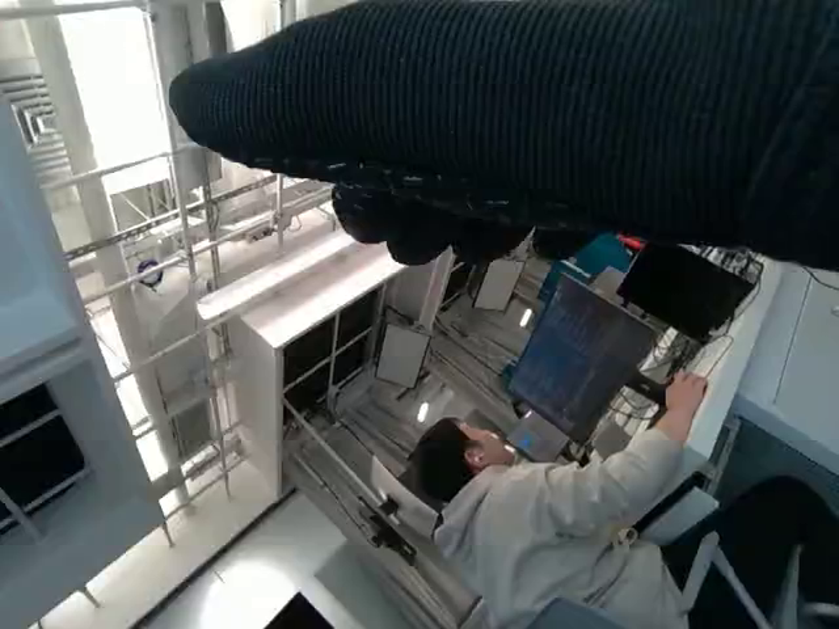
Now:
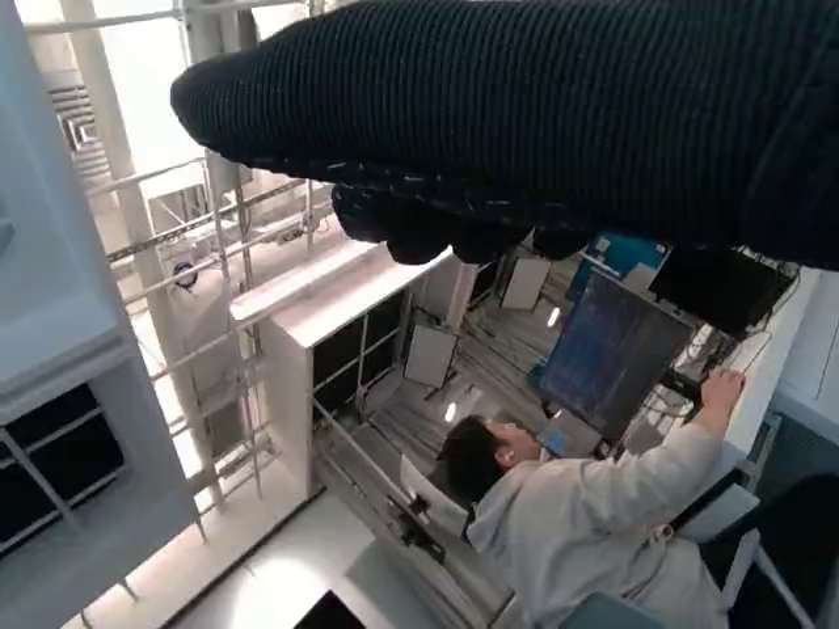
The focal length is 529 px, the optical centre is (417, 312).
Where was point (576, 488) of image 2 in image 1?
[540, 492]
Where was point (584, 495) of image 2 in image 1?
[548, 500]
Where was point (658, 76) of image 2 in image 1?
on the gripper
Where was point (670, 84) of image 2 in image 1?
on the gripper
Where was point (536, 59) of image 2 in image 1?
on the gripper
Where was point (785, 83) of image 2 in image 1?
on the gripper
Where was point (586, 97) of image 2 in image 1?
on the gripper
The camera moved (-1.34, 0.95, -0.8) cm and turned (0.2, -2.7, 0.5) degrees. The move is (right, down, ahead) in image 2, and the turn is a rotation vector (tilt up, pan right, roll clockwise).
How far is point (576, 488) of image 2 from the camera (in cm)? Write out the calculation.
Same point in image 1: (540, 492)
Lens distortion: small
Without the rotation = (540, 492) rotated by (-0.2, 2.7, -0.5) degrees = (568, 495)
Parallax in x = 568 - 576 = -8 px, too small to triangulate
Depth ~ 103.6 cm
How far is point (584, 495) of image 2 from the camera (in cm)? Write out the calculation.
Same point in image 1: (548, 500)
Lens distortion: small
Without the rotation = (548, 500) rotated by (-0.2, 2.7, -0.5) degrees = (577, 503)
Parallax in y = 503 - 495 = 8 px, too small to triangulate
Depth ~ 101.5 cm
